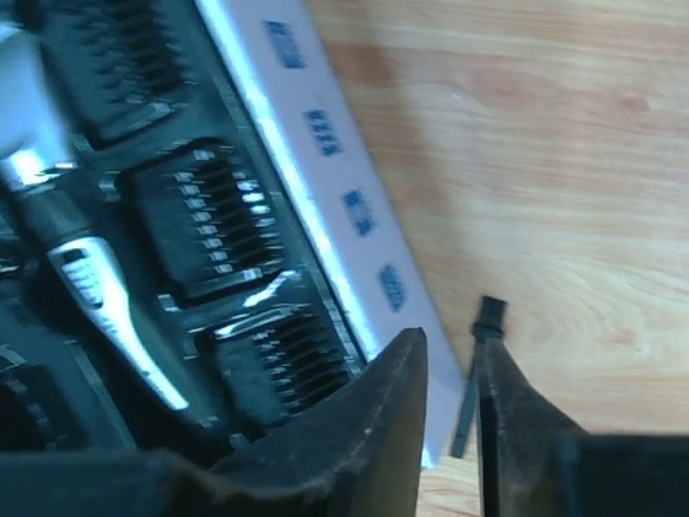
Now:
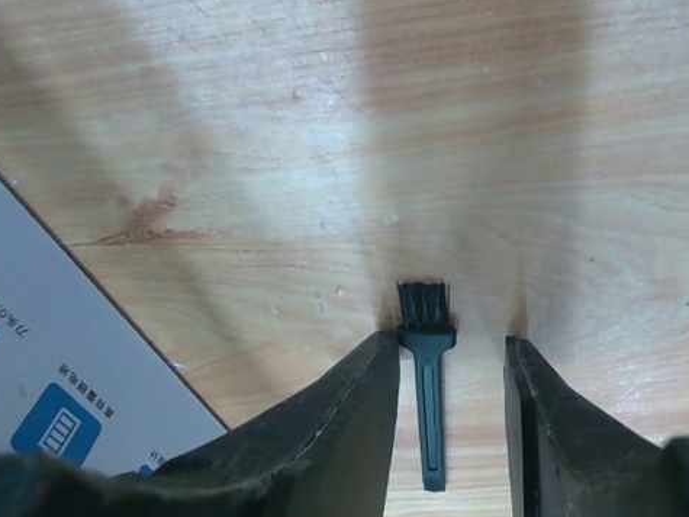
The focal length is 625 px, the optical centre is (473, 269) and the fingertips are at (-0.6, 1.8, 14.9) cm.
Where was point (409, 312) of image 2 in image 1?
[485, 315]
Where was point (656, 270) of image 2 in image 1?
[623, 323]
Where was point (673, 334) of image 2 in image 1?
[626, 369]
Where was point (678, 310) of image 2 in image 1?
[632, 352]
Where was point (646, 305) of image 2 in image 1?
[615, 345]
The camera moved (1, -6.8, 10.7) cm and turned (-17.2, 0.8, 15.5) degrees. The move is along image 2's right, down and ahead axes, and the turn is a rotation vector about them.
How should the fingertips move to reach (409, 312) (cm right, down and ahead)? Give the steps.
Same point in image 1: (485, 315)
Lens distortion: small
With the camera's turn undone = (485, 315) rotated by (17.2, -0.8, -15.5) degrees = (463, 123)
Parallax in y = 123 - 312 = -189 px
Pixels from centre = 123 - 269 = -146 px
Depth = (focal length * move down - pixels from centre * move ahead) / parallax = (625 * (-6.8) - (-146) * 10.7) / (-189) = (-4250 - (-1562.2)) / (-189) = -2687.8 / (-189) = 14.2 cm
Right of the camera = (x - centre x) * depth / focal length = (409 - 473) * 14.2 / 625 = -1.5 cm
Down from the camera = (y - centre y) * depth / focal length = (312 - 269) * 14.2 / 625 = 1.0 cm
Offset = (right, down, depth) - fingertips = (-1.5, 1.0, 14.2) - (-0.6, 1.8, 14.9) = (-0.9, -0.8, -0.7) cm
Would the fingertips close on that exact spot? maybe
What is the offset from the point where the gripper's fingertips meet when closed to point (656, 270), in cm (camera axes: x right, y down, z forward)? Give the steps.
Same point in image 1: (623, 323)
Lens distortion: small
With the camera's turn undone = (623, 323) rotated by (17.2, -0.8, -15.5) degrees = (601, 93)
Parallax in y = 93 - 270 = -177 px
Pixels from centre = 93 - 269 = -176 px
Depth = (focal length * move down - pixels from centre * move ahead) / parallax = (625 * (-6.8) - (-176) * 10.7) / (-177) = (-4250 - (-1883.2)) / (-177) = -2366.8 / (-177) = 13.4 cm
Right of the camera = (x - centre x) * depth / focal length = (656 - 473) * 13.4 / 625 = 3.9 cm
Down from the camera = (y - centre y) * depth / focal length = (270 - 269) * 13.4 / 625 = 0.0 cm
Offset = (right, down, depth) - fingertips = (3.9, 0.0, 13.4) - (-0.6, 1.8, 14.9) = (4.5, -1.8, -1.5) cm
Would the fingertips close on that exact spot? no
